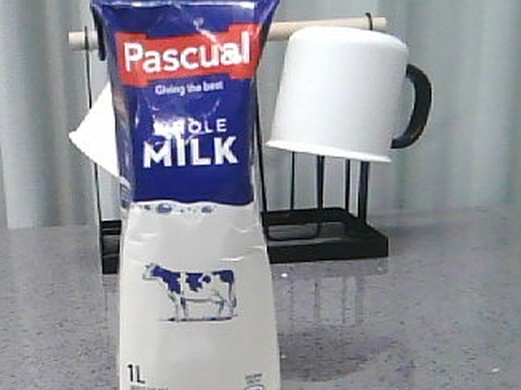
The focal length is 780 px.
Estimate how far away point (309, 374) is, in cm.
41.4
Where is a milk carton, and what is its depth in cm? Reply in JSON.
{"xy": [181, 21], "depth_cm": 29.9}
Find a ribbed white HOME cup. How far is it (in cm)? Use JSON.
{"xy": [341, 83], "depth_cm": 54.6}
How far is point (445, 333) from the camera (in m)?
0.461
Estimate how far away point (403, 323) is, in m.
0.479
